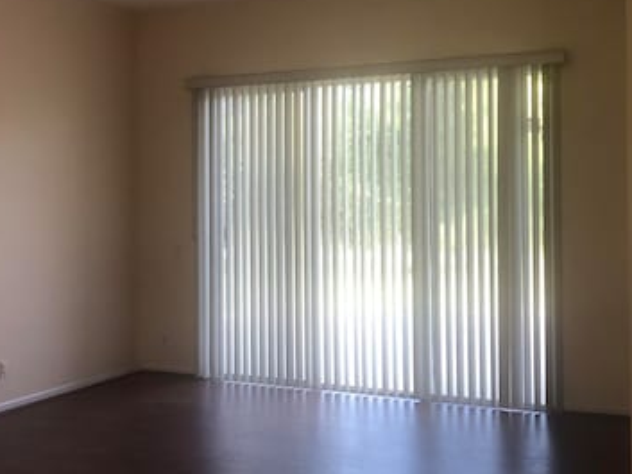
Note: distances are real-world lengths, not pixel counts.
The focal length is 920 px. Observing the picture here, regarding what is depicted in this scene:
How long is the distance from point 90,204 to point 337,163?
6.25ft

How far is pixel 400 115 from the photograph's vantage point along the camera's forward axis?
21.3 feet

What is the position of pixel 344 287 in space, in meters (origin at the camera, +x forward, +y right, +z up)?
(6.70, 0.20, -0.36)

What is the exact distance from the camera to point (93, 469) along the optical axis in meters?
4.76

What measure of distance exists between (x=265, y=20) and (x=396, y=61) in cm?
111

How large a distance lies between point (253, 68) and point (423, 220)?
176 centimetres

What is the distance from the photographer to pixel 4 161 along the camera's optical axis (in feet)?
19.6

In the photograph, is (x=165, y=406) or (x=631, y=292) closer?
(x=631, y=292)

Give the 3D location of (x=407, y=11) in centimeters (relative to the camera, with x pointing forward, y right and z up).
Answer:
(648, 64, 159)

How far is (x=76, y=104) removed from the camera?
6.68 meters

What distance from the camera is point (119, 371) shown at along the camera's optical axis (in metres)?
7.27

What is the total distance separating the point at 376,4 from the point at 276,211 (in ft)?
5.50

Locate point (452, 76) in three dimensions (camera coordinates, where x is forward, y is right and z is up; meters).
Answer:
(6.33, 0.92, 1.10)

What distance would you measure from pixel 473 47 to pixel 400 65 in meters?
0.51

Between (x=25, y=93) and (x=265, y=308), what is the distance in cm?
237

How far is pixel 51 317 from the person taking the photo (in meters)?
6.48

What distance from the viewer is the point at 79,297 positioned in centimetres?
677

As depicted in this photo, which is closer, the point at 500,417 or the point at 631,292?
the point at 631,292

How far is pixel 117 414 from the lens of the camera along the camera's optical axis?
5995 mm

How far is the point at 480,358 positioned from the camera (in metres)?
6.29
